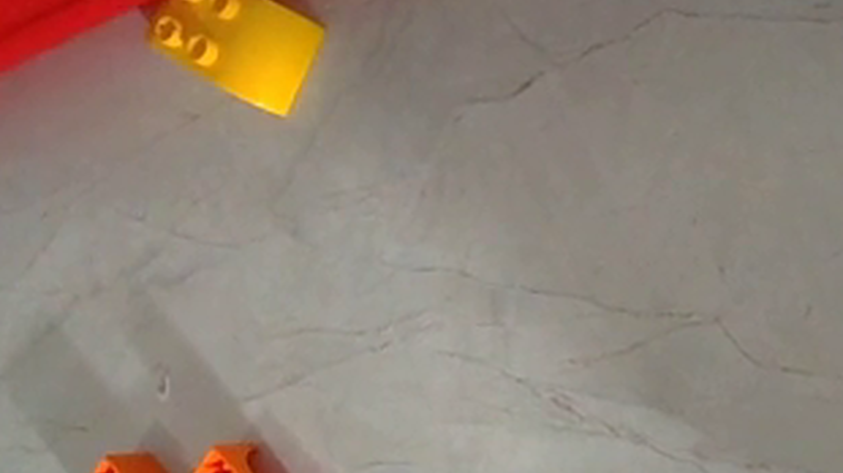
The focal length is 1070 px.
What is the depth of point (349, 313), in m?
0.328
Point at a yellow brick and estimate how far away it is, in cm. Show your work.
Pixel: (227, 31)
Endpoints: (163, 3), (305, 73)
Size in the image = sqrt((305 - 163)^2 + (73 - 3)^2) = 158 px
Real size ≈ 5.3 cm
Depth = focal length * real size / size in the image = 1070 * 5.3 / 158 = 35.9 cm
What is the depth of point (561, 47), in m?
0.306
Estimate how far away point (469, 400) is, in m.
0.307
